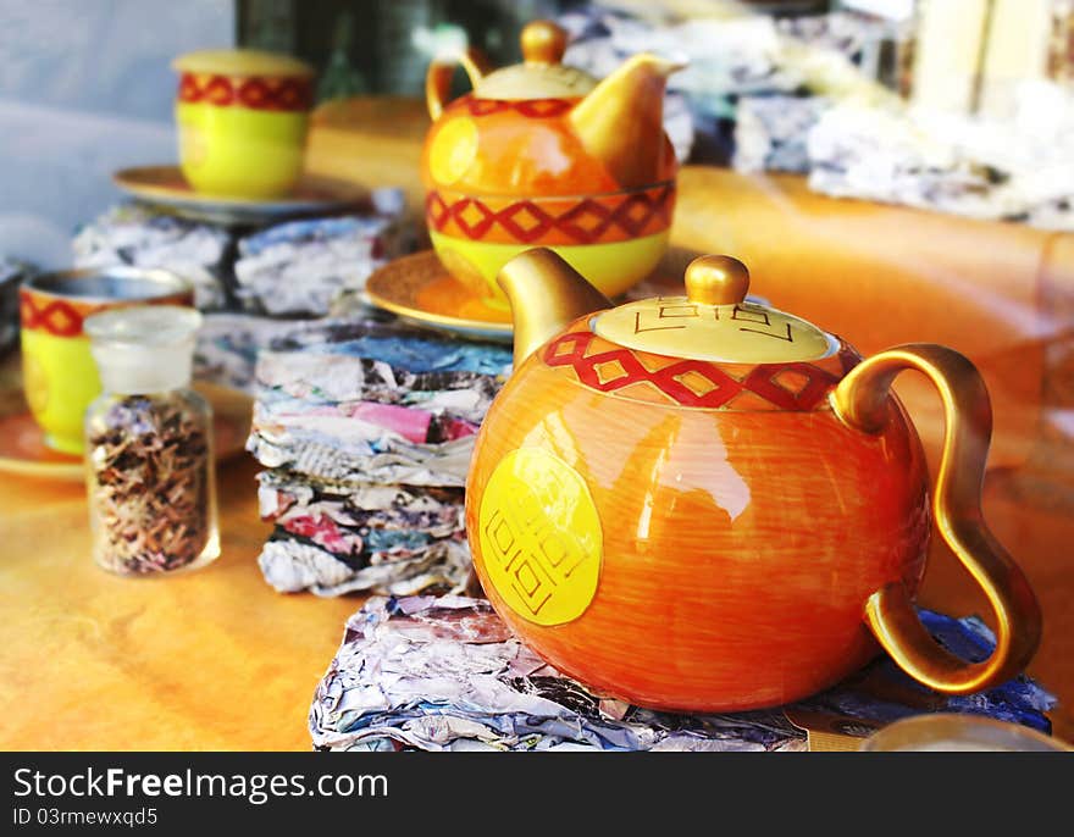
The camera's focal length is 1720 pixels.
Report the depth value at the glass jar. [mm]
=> ~684 mm
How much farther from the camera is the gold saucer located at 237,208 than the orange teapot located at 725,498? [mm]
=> ~460 mm
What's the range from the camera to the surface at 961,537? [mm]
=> ~500 mm
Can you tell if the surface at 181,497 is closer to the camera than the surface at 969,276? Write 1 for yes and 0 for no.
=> 1
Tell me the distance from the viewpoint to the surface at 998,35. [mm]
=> ~937 mm
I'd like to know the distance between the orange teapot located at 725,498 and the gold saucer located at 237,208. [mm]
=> ~529 mm
